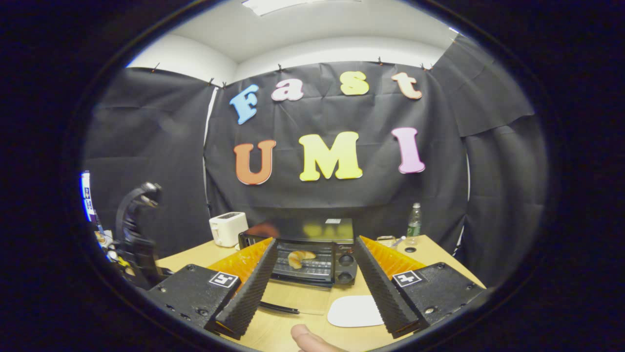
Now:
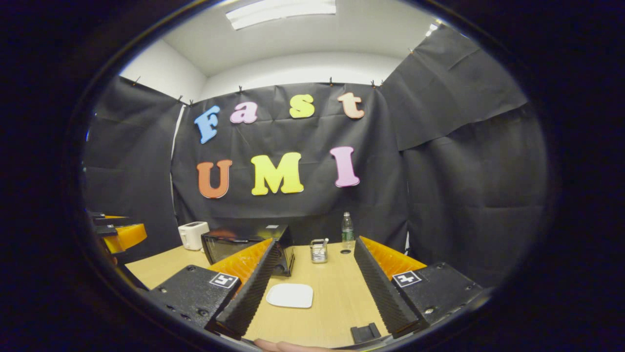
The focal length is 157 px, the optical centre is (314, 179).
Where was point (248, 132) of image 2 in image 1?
[294, 110]
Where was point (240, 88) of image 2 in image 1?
[279, 66]
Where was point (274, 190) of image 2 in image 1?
[327, 175]
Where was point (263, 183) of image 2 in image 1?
[314, 167]
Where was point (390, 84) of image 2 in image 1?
[441, 68]
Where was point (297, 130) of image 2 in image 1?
[351, 108]
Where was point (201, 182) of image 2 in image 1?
[239, 166]
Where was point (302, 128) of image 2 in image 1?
[357, 106]
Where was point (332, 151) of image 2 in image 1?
[394, 132]
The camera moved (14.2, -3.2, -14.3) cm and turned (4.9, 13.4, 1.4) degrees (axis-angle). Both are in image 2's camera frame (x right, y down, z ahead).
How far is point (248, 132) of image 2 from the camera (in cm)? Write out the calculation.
In image 1: (294, 110)
Lens distortion: too large to triangulate
Depth ~ 108.3 cm
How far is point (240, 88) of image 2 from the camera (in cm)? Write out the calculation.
In image 1: (279, 66)
Lens distortion: too large to triangulate
Depth ~ 115.6 cm
